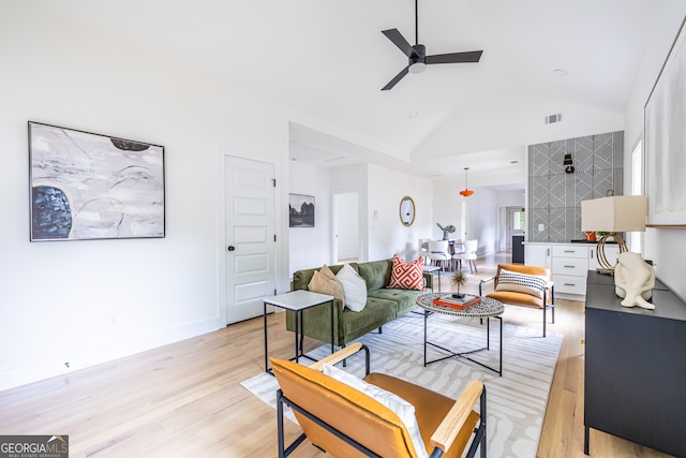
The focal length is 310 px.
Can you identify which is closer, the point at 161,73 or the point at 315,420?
the point at 315,420

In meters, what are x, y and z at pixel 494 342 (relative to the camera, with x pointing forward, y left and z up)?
(3.19, -1.58, -1.18)

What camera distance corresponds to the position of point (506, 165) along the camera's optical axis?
24.7 feet

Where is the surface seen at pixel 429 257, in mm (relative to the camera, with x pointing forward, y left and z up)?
(7641, -2147, -720)

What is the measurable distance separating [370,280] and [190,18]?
3.25 m

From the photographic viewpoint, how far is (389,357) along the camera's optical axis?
112 inches

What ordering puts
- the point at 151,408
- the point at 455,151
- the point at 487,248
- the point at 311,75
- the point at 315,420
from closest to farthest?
the point at 315,420 → the point at 151,408 → the point at 311,75 → the point at 455,151 → the point at 487,248

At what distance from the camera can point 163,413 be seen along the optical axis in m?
2.06

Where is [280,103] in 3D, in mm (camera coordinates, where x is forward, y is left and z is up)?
(4238, 866, 1731)

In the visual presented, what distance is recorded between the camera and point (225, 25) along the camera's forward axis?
9.81 feet

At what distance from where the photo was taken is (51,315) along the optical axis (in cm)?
254

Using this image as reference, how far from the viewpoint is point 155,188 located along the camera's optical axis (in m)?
3.10

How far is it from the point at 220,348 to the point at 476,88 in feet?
18.4

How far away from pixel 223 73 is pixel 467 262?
7.74 meters

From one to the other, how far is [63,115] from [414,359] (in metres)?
3.69

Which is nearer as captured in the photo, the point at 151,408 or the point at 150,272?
the point at 151,408

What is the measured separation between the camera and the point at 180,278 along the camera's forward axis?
3338mm

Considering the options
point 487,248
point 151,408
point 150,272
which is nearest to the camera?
point 151,408

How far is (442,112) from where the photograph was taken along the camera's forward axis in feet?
19.1

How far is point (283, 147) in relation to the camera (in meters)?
4.33

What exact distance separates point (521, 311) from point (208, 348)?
4051mm

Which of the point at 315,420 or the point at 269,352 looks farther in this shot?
the point at 269,352

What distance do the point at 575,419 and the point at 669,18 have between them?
2.74 metres
